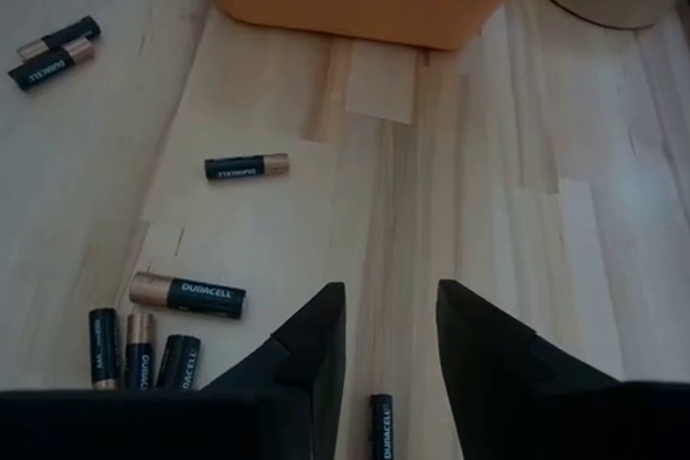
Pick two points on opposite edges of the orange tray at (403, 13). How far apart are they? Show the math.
True size ≈ 15.3 cm
Opposite edges: (235, 17), (487, 17)
Apparent size = 487 − 235 = 252 px
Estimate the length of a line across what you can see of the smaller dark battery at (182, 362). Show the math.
True size ≈ 1.4 cm
Opposite edges: (162, 360), (196, 365)
Apparent size = √((196 − 162)² + (365 − 360)²) = 34 px
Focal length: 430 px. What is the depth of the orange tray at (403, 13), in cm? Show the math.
Distance = focal length × true size / apparent size = 430 × 15.3 / 252 = 26.1 cm
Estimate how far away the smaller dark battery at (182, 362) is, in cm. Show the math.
Distance = focal length × true size / apparent size = 430 × 1.4 / 34 = 17.7 cm
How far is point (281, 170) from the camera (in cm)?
22.9
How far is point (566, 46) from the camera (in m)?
0.321
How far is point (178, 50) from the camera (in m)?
0.253
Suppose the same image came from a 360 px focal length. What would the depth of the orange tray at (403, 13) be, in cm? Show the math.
Distance = focal length × true size / apparent size = 360 × 15.3 / 252 = 21.9 cm
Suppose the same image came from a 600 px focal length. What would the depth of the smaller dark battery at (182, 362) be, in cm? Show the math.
Distance = focal length × true size / apparent size = 600 × 1.4 / 34 = 24.7 cm
